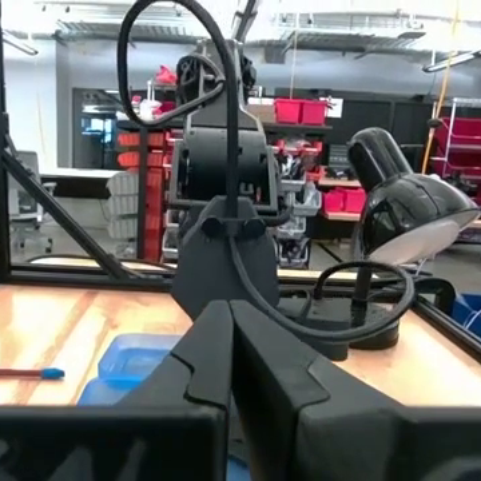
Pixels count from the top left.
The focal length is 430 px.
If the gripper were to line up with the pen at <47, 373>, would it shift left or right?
Pretty sure it's left.

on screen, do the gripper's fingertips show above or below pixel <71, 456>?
In the image, the gripper's fingertips are above pixel <71, 456>.

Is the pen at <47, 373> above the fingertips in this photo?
No.

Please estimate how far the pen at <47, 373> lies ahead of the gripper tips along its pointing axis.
Approx. 29.5 cm.

